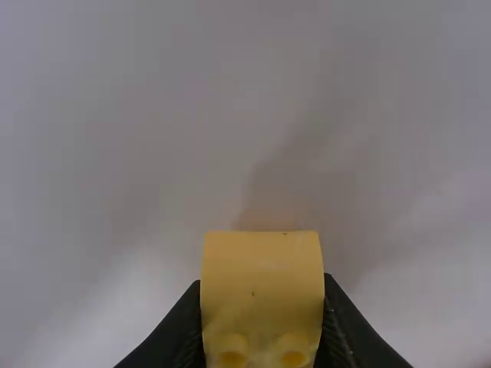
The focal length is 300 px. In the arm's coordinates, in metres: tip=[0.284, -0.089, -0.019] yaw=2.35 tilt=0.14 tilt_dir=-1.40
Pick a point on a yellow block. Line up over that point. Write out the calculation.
Yellow block: at (262, 284)
Where the gripper would land: (253, 295)
Error right in the picture ≈ 0.003 m
Error up in the picture ≈ 0.015 m
Picture right, in the arm's axes = (cos(yaw), sin(yaw)) = (cos(2.35), sin(2.35)) = (-0.703, 0.711)
Picture up, in the arm's axes = (-sin(yaw), cos(yaw)) = (-0.711, -0.703)
Move = error right × picture right + error up × picture up = 0.003 × (-0.703, 0.711) + 0.015 × (-0.711, -0.703) = (-0.013, -0.008) m
New position = tip + move = (0.284, -0.089) + (-0.013, -0.008) = (0.271, -0.097) m
Length of the move = √((-0.013)² + (-0.008)²) = 0.015 m
Already lined up (within 0.02 m)? 0.015 < 0.02, so yes
